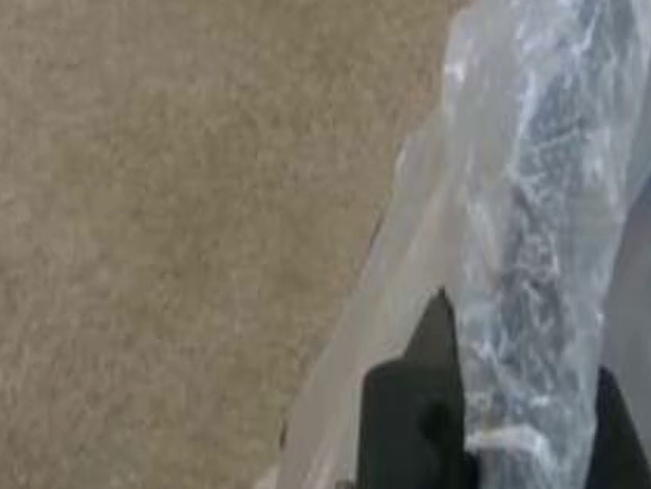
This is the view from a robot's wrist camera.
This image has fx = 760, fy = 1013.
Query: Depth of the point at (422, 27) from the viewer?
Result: 492 millimetres
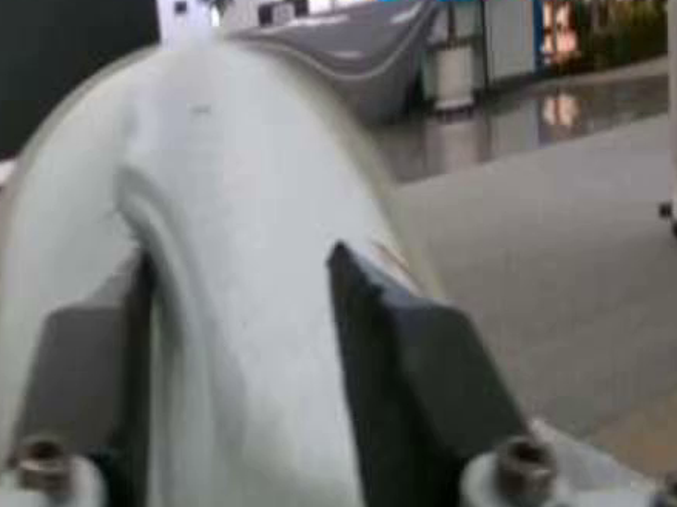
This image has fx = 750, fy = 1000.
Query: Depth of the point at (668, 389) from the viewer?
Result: 1317 millimetres
